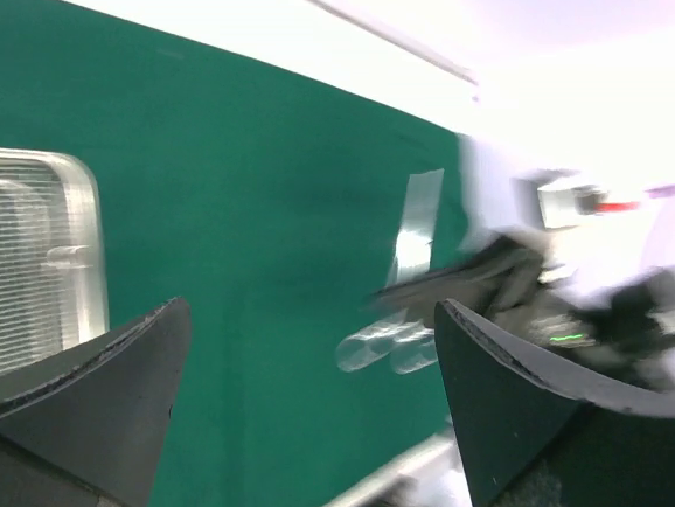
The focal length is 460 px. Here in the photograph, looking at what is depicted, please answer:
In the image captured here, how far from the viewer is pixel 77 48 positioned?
0.372 meters

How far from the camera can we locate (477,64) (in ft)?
2.787

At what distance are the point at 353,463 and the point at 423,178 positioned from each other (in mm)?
468

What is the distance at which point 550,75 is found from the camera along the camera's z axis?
2.689 feet

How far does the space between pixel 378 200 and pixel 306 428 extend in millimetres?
338

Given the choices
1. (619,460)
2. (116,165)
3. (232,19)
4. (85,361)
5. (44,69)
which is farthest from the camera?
(232,19)

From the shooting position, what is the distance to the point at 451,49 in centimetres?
77.3

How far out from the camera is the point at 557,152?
82.0 cm

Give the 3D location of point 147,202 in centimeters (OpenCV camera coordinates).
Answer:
(-17.9, -4.8, 42.8)

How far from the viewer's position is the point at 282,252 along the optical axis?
21.95 inches

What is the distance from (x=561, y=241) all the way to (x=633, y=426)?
1.167 feet

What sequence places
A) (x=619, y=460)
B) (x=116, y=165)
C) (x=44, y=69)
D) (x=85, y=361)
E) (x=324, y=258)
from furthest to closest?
1. (x=324, y=258)
2. (x=116, y=165)
3. (x=44, y=69)
4. (x=85, y=361)
5. (x=619, y=460)

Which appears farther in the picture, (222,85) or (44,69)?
(222,85)

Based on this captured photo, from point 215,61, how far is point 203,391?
34.7 centimetres

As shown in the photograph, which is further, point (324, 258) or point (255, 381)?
point (324, 258)

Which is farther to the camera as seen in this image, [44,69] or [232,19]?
[232,19]

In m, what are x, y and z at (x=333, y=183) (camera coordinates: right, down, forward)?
(-0.006, -0.093, 0.615)

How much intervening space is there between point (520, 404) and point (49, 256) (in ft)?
1.284

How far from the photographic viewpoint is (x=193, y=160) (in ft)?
1.508

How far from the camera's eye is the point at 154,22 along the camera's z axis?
41.5 cm

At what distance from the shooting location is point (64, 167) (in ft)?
1.032

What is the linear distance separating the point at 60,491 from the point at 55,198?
13.74 inches

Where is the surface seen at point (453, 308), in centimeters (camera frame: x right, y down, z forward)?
(3.3, 1.6, 13.3)
